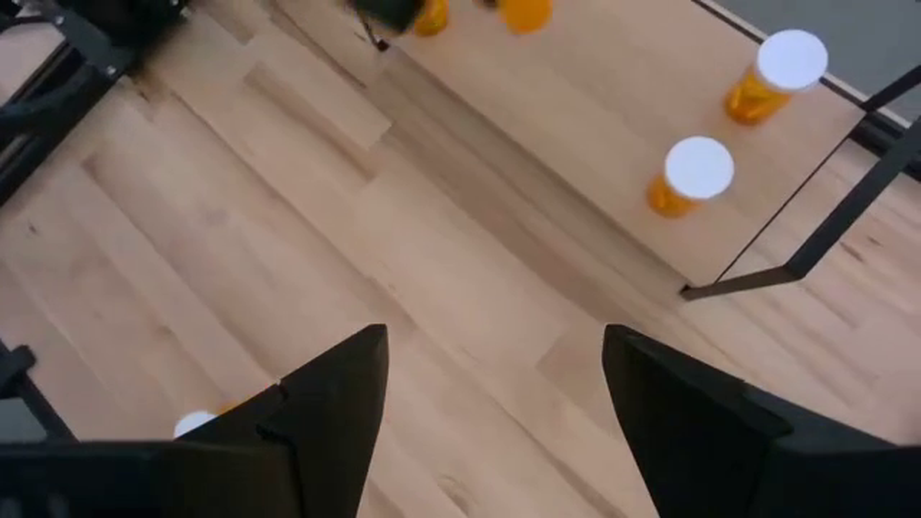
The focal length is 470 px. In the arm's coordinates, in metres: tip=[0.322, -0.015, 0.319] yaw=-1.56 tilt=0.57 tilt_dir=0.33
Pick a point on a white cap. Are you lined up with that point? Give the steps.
White cap: pixel (792, 65)
Going straight down, the gripper lands at: (540, 346)
Offset right in the image ≈ 0.182 m
Offset up in the image ≈ 0.192 m
Image right, in the arm's axes = (cos(yaw), sin(yaw)) = (cos(-1.56), sin(-1.56)) = (0.011, -1.000)
Image up, in the arm's axes = (-sin(yaw), cos(yaw)) = (1.000, 0.011)
Move = offset right × image right + offset up × image up = 0.182 × (0.011, -1.000) + 0.192 × (1.000, 0.011) = (0.194, -0.180) m
Goal = tip + move = (0.322, -0.015) + (0.194, -0.180) = (0.516, -0.195) m
Length of the move = √(0.194² + (-0.180)²) = 0.265 m
Lined up (within 0.02 m)? 0.265 ≥ 0.02, so no
